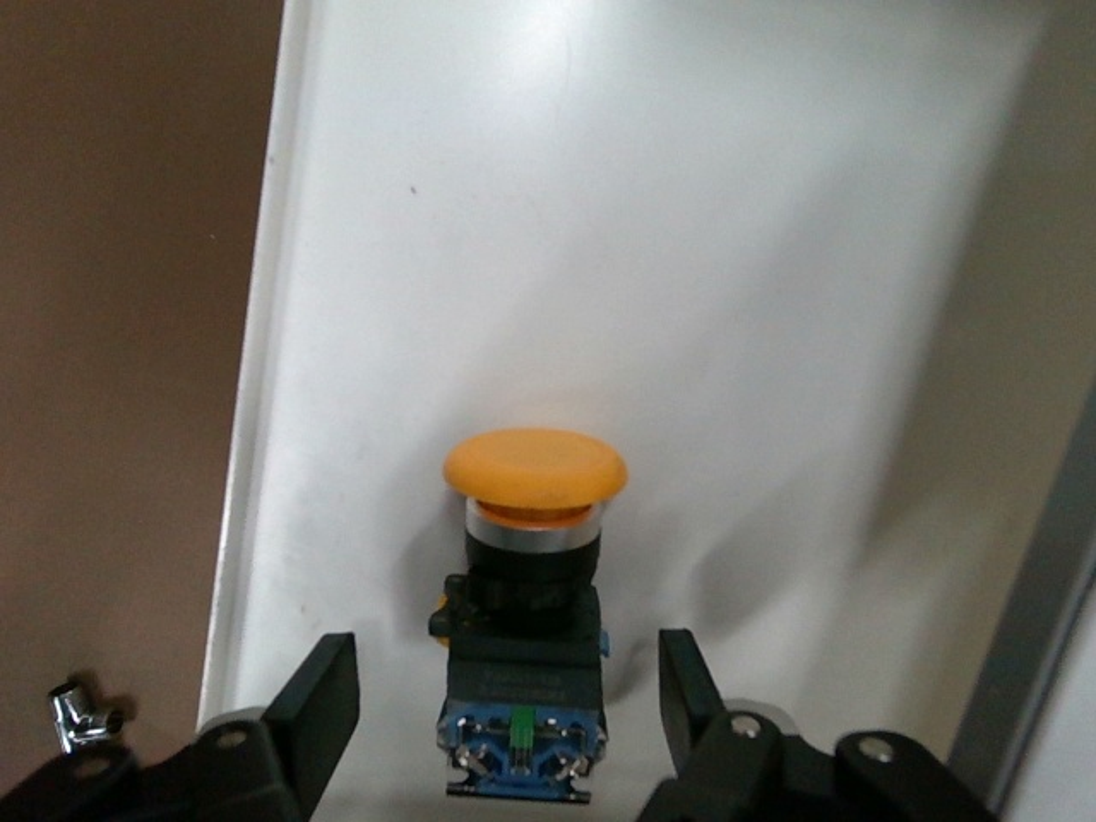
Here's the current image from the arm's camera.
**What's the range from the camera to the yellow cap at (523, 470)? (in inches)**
I'd estimate 5.2 inches.

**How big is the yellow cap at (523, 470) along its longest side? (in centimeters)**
Somewhere around 3.8 centimeters.

